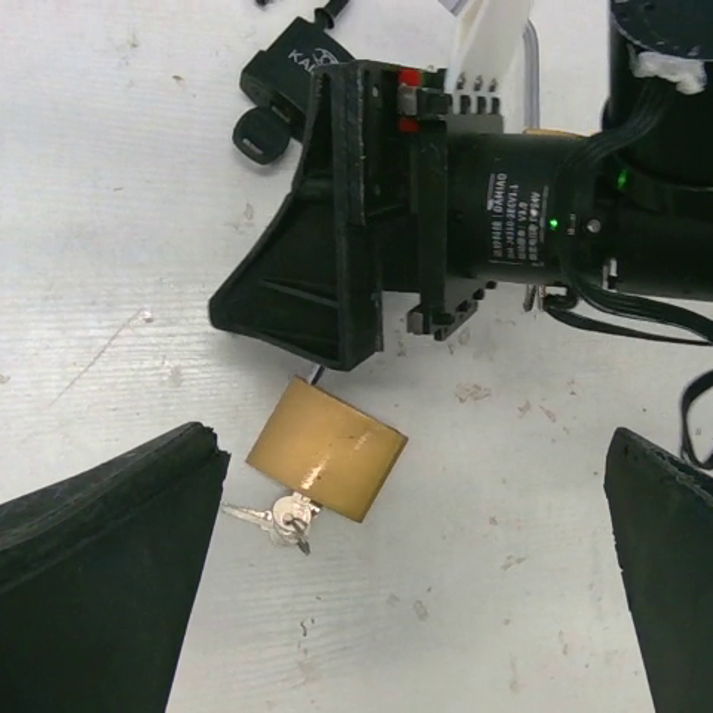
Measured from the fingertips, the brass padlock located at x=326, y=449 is 18.5 centimeters away.
